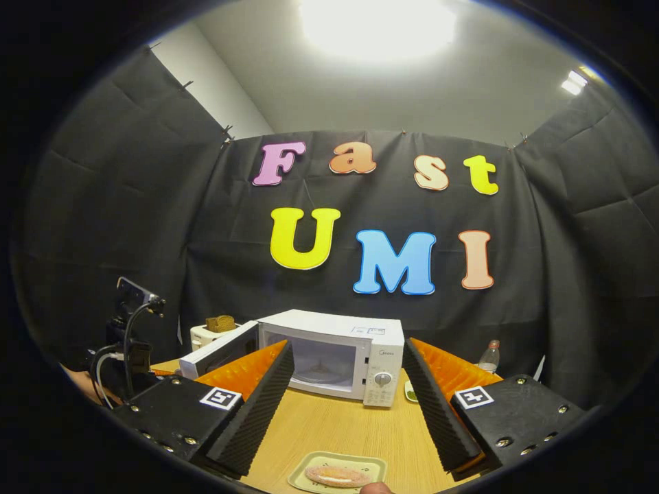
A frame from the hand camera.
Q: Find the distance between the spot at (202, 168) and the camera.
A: 114.3 centimetres
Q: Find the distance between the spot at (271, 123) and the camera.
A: 242.5 centimetres
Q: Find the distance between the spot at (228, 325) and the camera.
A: 64.9 centimetres
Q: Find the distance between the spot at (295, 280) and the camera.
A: 95.2 centimetres
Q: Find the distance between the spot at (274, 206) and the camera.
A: 104.9 centimetres
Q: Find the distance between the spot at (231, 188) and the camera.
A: 113.5 centimetres
